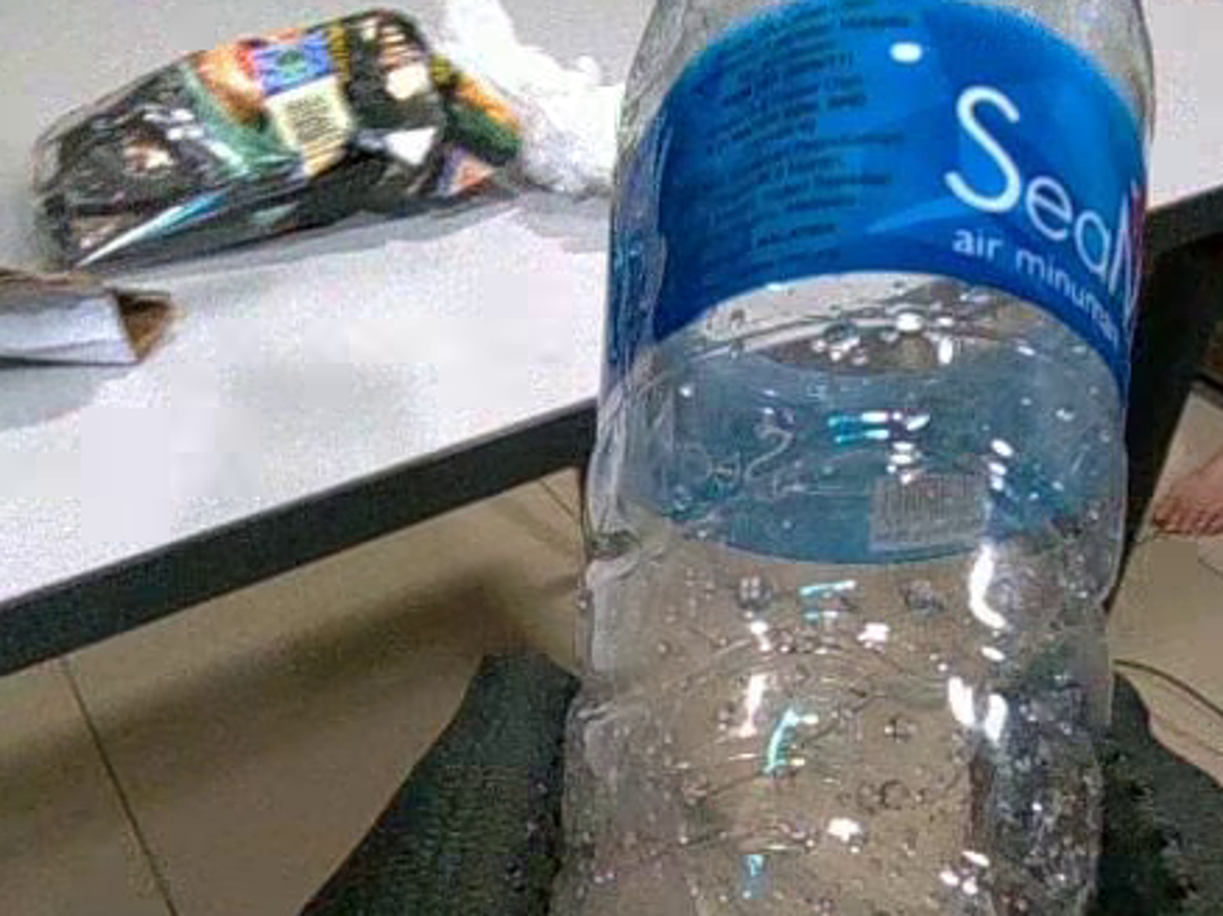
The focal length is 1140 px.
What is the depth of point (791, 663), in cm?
7.4
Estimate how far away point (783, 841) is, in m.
0.068
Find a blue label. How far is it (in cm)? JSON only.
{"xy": [864, 129], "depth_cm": 8.4}
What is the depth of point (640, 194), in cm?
9.6
